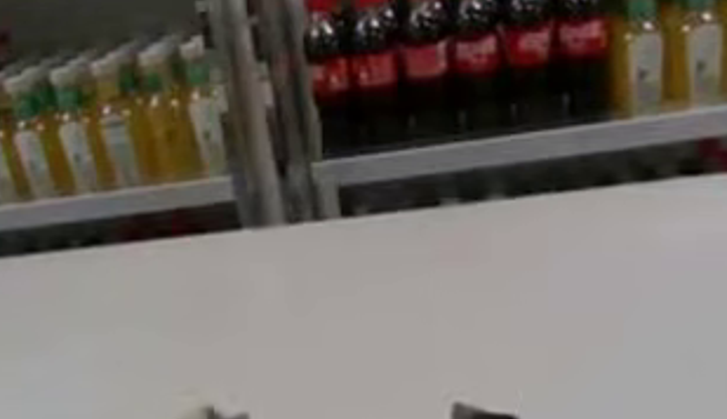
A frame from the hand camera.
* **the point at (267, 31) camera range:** 1.141 metres
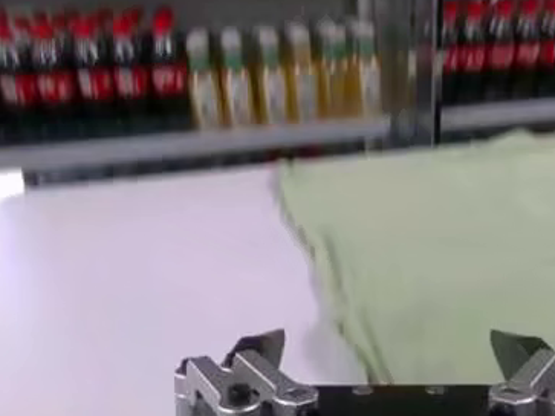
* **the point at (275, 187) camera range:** 0.512 metres
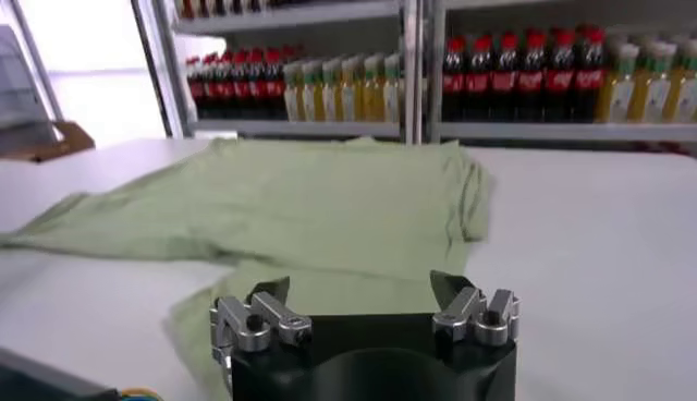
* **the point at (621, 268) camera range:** 0.291 metres
